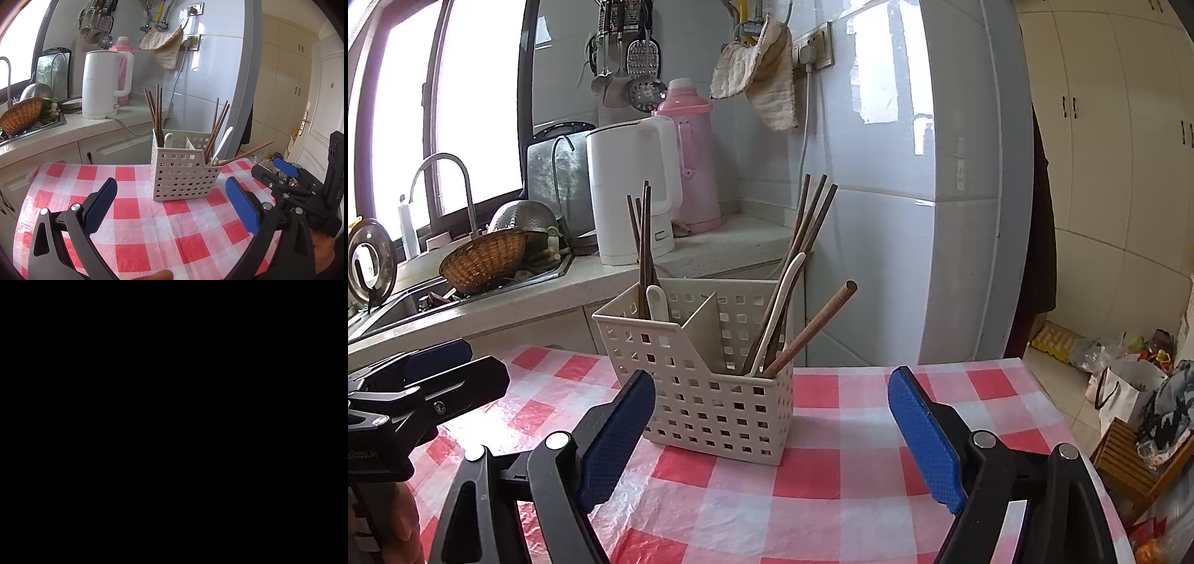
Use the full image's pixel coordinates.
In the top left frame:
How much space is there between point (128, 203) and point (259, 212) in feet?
0.879

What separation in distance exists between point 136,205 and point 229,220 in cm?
22.1

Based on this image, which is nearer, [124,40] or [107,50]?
[124,40]

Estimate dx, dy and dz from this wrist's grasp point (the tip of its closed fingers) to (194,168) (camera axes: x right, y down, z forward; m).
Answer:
(0.044, 0.016, 0.118)

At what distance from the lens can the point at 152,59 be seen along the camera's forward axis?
2.118ft

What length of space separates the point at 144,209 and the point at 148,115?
39.7cm

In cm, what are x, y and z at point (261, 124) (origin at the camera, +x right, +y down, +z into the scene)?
(148.6, -28.6, 181.2)

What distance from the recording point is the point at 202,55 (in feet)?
1.553

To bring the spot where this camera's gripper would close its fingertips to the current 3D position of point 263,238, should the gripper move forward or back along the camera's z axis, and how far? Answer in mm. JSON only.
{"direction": "back", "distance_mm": 88}

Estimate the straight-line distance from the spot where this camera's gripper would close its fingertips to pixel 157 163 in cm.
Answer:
9.8

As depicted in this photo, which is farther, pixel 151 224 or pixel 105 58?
pixel 105 58

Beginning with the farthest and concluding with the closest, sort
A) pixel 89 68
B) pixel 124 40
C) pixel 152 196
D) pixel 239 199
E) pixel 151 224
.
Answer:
pixel 124 40
pixel 89 68
pixel 152 196
pixel 151 224
pixel 239 199

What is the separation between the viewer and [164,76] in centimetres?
63.0

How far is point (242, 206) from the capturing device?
0.080 meters

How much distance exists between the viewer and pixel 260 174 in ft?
0.461

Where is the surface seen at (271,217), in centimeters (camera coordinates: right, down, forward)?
(6.1, 4.6, 5.4)

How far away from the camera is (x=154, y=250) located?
176 millimetres

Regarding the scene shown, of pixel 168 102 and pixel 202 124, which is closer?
pixel 202 124

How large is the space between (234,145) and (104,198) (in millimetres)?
735

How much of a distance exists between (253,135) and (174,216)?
220.4 centimetres

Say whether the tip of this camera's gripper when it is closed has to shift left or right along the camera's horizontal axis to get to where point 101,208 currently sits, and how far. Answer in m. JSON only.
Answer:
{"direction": "left", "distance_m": 0.052}

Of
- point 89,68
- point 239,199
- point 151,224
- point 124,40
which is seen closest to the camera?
point 239,199

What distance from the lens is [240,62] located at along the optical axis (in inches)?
15.31

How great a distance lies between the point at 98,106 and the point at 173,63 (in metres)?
0.375

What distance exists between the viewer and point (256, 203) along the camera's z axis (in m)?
0.072

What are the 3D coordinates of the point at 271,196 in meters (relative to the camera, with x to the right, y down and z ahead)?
(0.334, 0.184, 0.321)

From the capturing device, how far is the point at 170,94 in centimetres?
63.9
